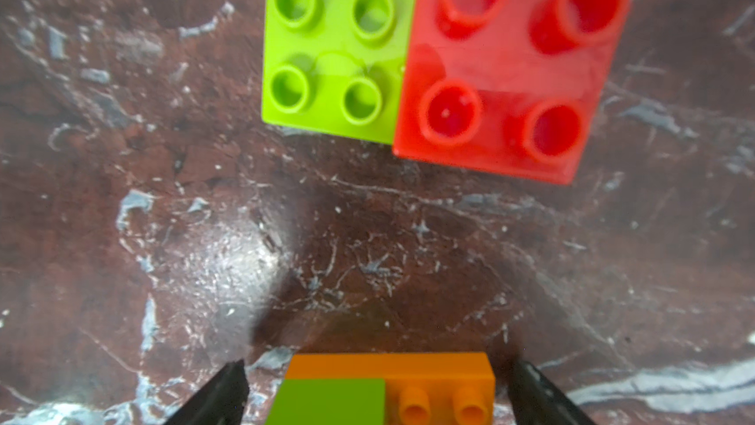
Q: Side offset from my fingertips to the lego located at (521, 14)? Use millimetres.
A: right 22 millimetres
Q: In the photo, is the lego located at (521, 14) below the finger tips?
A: no
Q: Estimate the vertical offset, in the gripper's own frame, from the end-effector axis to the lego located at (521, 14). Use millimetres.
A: up 92 millimetres
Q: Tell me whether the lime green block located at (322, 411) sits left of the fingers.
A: yes
